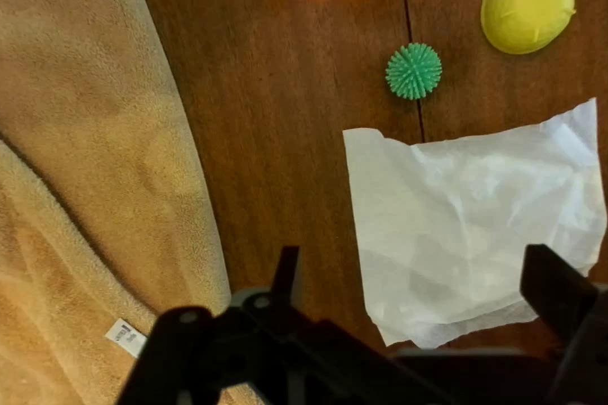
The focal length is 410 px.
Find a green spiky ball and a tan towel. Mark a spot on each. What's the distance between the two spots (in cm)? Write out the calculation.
Green spiky ball: pixel (415, 63), depth ≈ 29.1 cm
Tan towel: pixel (97, 249), depth ≈ 38.6 cm
Difference in the image plane ≈ 31.2 cm
Depth difference = 38.6 - 29.1 = 9.5 cm
Distance = sqrt(difference in the image plane^2 + depth difference^2) = sqrt(31.2^2 + 9.5^2) = 32.6 cm
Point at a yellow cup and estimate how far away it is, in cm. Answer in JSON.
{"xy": [522, 23], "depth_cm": 27.0}
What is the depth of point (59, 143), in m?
0.364
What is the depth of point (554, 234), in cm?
31.2
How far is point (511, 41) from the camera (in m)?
0.285
